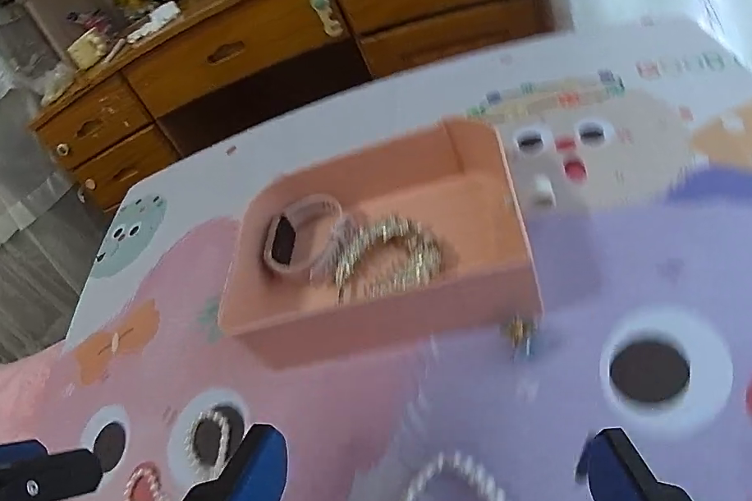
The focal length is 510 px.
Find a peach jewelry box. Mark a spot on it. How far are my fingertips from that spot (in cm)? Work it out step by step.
Where the fingertips would meet: at (442, 449), depth ≈ 12.9 cm
Peach jewelry box: at (445, 176), depth ≈ 34.0 cm
Forward = object depth - fingertip depth = 34.0 - 12.9 = 21.1 cm
Right of the fingertips ≈ 0.4 cm
Down from the fingertips ≈ -12.8 cm
Straight-line distance = sqrt(forward^2 + right^2 + down^2) = sqrt(21.1^2 + 0.4^2 + (-12.8)^2) = 24.7 cm
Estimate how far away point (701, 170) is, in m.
0.29
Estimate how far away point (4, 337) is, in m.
1.29
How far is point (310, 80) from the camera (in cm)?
99.9
